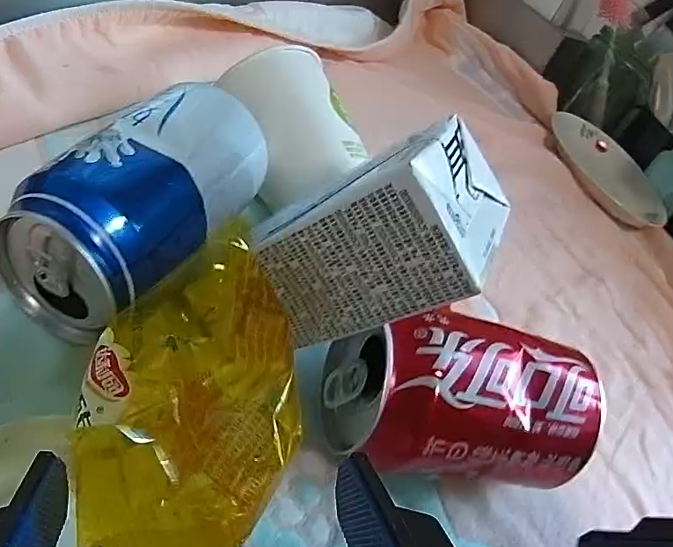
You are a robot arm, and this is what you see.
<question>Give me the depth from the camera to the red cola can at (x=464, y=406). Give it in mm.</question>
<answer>about 171 millimeters</answer>
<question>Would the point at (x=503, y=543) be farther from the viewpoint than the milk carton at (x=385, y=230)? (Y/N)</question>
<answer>Y</answer>
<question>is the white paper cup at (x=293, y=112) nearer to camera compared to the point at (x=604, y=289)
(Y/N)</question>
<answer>Y</answer>
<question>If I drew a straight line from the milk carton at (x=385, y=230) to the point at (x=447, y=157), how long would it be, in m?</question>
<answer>about 0.033 meters</answer>
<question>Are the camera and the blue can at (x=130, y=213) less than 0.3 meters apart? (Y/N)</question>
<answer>Y</answer>
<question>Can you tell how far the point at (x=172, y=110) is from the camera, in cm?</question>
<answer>about 19.7 centimeters</answer>
